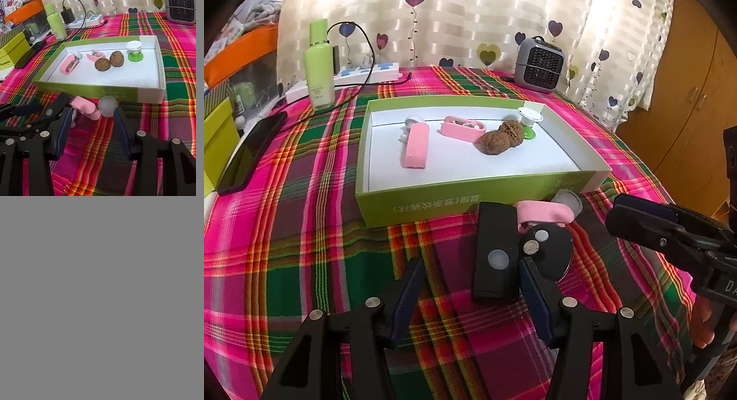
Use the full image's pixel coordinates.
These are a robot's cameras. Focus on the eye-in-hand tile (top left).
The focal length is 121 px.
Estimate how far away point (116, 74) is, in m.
0.222
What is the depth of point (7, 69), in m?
0.456
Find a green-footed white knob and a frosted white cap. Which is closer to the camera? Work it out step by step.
Green-footed white knob: at (133, 51), depth ≈ 21.9 cm
Frosted white cap: at (108, 105), depth ≈ 16.2 cm
Compare the depths: 16.2 < 21.9
Closer: frosted white cap
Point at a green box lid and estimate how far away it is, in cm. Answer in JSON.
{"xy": [151, 90], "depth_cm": 14.1}
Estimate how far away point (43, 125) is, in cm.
15.0
